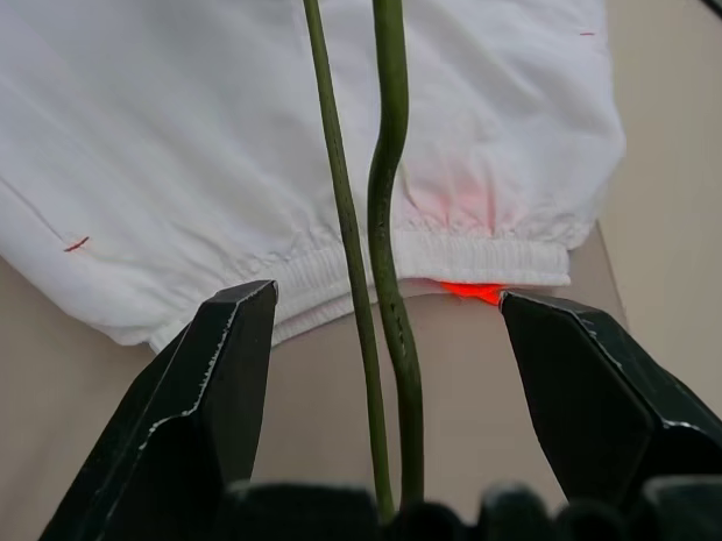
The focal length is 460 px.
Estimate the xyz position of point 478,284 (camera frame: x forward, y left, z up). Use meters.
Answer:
(0.251, -0.064, -0.007)

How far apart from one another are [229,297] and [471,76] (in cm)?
24.4

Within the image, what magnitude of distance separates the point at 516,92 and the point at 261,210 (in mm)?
174

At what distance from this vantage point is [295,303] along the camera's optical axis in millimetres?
216

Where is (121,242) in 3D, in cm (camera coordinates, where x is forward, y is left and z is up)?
(19.2, 10.0, 1.2)

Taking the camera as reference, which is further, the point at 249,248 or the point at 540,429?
the point at 249,248

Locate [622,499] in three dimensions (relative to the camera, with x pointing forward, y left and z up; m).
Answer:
(0.062, -0.036, -0.031)

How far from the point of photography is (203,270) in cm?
20.3

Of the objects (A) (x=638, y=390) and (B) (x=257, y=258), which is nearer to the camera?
(A) (x=638, y=390)

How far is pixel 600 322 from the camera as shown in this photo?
72mm

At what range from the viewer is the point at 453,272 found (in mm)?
245

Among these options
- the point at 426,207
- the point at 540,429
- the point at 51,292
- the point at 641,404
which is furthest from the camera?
the point at 426,207

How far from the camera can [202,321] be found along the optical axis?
0.07 metres

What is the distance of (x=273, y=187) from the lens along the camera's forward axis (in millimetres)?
227

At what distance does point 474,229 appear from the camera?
0.26 meters

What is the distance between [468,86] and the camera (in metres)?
0.27

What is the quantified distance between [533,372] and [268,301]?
5.3 centimetres

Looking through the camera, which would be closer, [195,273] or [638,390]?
[638,390]

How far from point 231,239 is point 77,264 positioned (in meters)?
0.06

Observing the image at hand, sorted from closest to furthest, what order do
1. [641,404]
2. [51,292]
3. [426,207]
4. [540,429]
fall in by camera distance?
[641,404] → [540,429] → [51,292] → [426,207]

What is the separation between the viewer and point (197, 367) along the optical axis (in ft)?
0.21

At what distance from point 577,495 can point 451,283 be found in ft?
0.58

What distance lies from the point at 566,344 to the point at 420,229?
0.585ft
